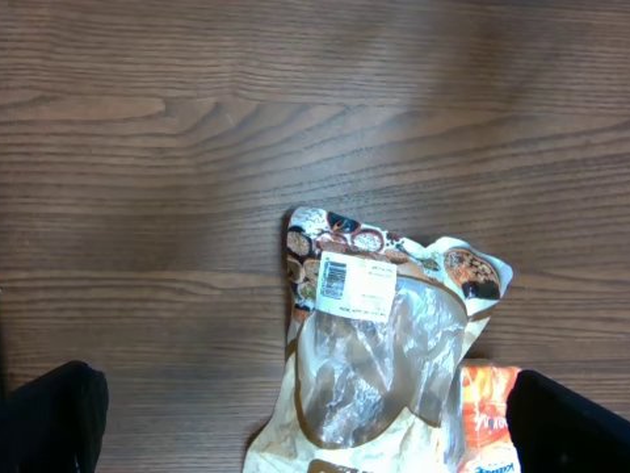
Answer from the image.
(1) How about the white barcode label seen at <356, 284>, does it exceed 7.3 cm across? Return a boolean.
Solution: False
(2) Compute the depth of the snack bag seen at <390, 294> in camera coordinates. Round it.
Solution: The depth is 27 cm.
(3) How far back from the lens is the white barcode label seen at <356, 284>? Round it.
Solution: Somewhere near 27 cm.
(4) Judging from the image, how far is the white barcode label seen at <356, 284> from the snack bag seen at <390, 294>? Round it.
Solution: Around 2 cm.
